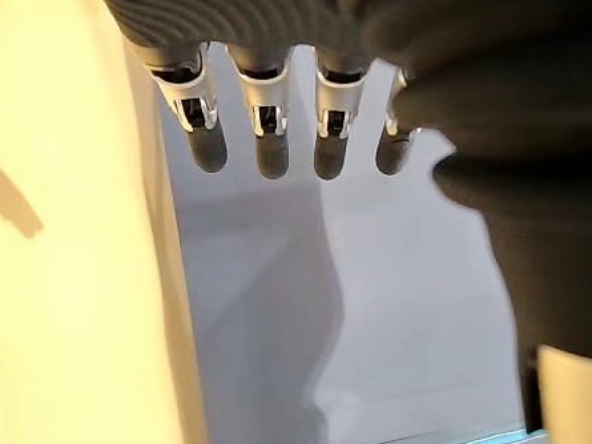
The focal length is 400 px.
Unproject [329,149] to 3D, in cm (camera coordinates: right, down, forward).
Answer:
(1.3, -2.9, 16.2)

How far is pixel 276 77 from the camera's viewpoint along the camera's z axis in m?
0.121

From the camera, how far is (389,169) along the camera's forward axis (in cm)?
16.6

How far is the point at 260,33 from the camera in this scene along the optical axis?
0.265ft

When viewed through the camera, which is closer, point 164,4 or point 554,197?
point 554,197

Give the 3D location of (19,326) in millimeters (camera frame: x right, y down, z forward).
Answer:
(-94, 36, 134)

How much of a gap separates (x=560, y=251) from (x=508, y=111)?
0.019 m

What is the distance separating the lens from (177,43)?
85mm

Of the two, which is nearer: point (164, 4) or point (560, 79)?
point (560, 79)

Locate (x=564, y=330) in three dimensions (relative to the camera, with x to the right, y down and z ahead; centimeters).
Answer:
(3.5, 1.4, 5.2)

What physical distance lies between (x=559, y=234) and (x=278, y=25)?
0.060 metres

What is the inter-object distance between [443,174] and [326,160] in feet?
0.337

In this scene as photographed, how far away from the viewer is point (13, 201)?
143 millimetres

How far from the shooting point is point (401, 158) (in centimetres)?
16.0

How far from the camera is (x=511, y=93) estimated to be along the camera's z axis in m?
0.050

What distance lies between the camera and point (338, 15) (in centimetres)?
7.1

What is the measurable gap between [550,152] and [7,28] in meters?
0.195

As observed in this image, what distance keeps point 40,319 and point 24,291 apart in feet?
0.046

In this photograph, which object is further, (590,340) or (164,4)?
(164,4)

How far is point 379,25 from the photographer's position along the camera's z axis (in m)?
0.063
